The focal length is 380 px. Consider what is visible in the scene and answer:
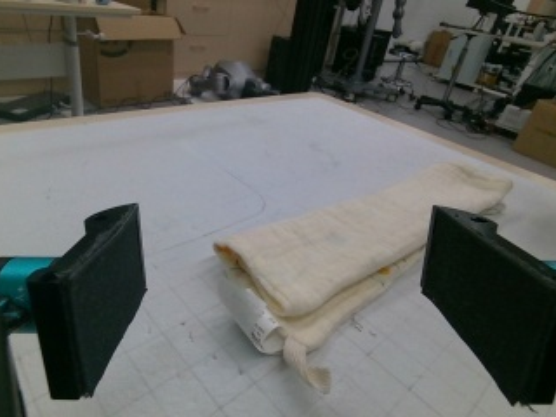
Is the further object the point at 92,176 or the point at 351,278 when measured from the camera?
the point at 92,176

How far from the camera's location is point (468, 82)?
13.186ft

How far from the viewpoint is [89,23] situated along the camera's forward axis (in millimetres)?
1956

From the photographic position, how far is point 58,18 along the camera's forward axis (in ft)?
5.955

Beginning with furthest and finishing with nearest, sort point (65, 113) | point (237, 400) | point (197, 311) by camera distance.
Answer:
point (65, 113) > point (197, 311) > point (237, 400)

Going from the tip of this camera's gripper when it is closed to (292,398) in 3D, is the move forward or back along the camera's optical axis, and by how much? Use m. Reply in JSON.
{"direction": "forward", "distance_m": 0.056}

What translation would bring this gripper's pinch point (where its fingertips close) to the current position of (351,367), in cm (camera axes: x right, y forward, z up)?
(3.6, 7.8, -7.2)

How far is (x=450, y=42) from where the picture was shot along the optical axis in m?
3.798

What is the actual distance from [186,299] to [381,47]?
3919 mm

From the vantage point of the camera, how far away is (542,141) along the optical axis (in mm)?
2833

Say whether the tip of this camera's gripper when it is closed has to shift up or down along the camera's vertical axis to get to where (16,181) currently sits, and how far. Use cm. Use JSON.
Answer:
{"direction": "up", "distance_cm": 2.8}

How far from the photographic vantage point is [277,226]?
25.4cm

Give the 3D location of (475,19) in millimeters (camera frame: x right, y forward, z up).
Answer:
(1863, 3726, 1794)

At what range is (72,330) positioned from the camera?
64mm

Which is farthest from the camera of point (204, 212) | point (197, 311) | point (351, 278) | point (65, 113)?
point (65, 113)

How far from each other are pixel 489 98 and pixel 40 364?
4300 mm

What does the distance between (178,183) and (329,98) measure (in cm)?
42.2

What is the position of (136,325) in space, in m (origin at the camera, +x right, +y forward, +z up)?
(-0.072, 0.186, -0.060)

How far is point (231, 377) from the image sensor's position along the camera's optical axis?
0.173 metres

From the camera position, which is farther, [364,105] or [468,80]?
[468,80]

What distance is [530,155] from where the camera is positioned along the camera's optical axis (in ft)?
9.559

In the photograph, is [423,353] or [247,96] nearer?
[423,353]

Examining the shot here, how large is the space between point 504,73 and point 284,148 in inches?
170.50

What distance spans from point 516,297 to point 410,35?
14.560ft

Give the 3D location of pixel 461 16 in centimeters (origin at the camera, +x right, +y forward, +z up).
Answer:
(174.2, 373.8, 183.8)

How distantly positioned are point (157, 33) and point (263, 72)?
127.2 cm

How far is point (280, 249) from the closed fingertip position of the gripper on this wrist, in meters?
0.120
